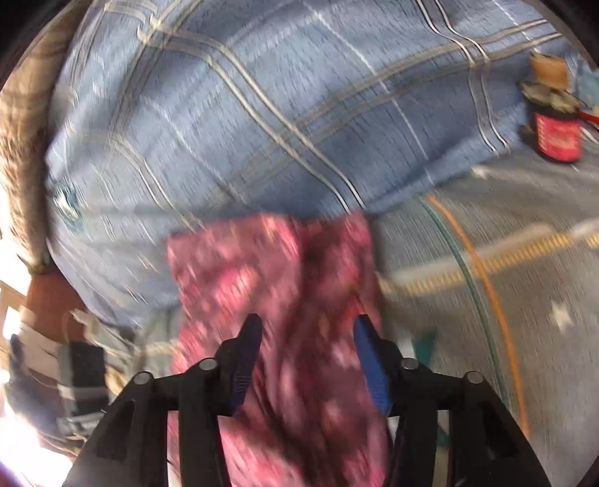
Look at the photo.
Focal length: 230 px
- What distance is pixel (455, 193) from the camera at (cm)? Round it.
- 14 centimeters
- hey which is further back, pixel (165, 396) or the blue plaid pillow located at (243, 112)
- The blue plaid pillow located at (243, 112)
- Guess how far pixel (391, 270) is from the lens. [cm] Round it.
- 15 centimeters
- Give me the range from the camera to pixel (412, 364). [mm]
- 70 millimeters
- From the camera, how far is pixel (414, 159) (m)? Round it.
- 0.17 meters
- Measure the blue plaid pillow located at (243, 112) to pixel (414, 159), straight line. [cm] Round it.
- 14 centimeters
